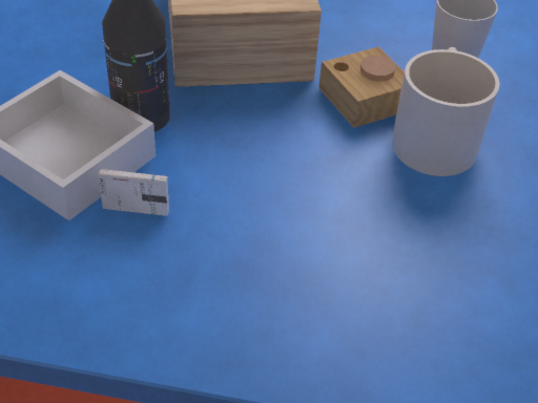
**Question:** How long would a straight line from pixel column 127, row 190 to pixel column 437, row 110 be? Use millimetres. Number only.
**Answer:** 282

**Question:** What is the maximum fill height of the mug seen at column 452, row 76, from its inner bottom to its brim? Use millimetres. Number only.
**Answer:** 80

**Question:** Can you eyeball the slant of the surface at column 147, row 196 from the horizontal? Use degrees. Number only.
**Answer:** 90

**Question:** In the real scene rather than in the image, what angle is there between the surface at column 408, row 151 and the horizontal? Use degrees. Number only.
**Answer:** 89

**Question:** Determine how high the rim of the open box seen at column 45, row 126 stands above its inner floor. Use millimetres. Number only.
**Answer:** 34

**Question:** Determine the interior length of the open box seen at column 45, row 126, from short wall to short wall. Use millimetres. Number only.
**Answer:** 111

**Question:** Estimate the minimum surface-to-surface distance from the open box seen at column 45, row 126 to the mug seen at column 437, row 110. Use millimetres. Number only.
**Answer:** 230

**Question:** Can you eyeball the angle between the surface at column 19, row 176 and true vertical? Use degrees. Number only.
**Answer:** 0

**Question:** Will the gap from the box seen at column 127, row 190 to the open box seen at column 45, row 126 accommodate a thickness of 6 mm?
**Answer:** Yes.

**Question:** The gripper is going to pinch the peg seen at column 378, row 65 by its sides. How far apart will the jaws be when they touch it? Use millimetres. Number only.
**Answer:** 35

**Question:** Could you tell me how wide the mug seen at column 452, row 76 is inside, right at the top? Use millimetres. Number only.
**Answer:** 79

